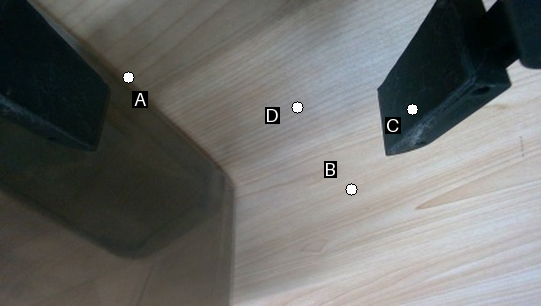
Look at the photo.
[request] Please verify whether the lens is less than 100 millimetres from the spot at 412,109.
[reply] yes
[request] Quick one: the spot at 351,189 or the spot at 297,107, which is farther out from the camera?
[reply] the spot at 351,189
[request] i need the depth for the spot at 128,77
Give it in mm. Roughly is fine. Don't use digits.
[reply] one hundred thirty-nine millimetres
